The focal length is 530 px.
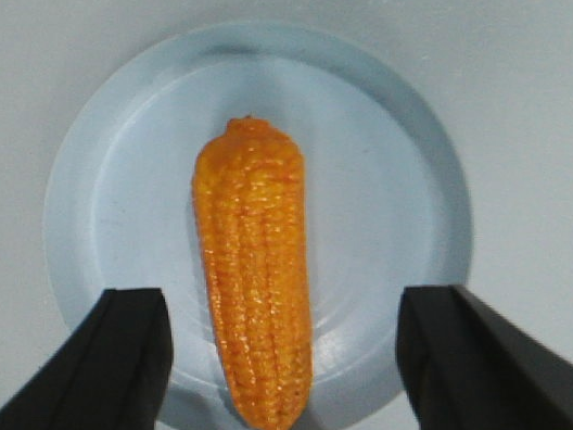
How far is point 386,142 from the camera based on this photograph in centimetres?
23.4

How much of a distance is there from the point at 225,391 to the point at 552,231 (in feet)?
0.544

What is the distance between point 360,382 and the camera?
256 mm

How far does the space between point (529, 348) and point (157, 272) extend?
0.629 feet

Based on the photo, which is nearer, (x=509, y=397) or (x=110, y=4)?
(x=509, y=397)

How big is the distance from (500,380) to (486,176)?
0.541ft

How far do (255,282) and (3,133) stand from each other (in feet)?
0.455

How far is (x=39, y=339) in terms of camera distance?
0.263 metres

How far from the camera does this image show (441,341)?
0.096m

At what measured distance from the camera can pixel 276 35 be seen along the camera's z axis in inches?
8.87

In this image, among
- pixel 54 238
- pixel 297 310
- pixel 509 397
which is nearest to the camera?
pixel 509 397

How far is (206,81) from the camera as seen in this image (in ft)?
0.760

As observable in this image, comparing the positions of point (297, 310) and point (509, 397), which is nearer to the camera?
point (509, 397)

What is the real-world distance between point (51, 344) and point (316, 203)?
147 mm

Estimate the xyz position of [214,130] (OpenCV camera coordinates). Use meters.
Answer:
(-0.032, -0.038, 0.236)

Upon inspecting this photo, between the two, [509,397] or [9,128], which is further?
[9,128]

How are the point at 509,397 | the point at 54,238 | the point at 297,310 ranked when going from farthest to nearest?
1. the point at 54,238
2. the point at 297,310
3. the point at 509,397

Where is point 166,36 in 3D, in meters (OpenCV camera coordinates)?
(-0.053, -0.078, 0.230)

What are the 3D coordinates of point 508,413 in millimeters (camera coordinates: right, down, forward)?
(32, 28, 81)

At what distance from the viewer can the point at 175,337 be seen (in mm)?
257

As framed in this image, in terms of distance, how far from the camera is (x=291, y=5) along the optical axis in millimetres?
224

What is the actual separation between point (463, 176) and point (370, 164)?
0.040 meters

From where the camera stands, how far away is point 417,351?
101mm
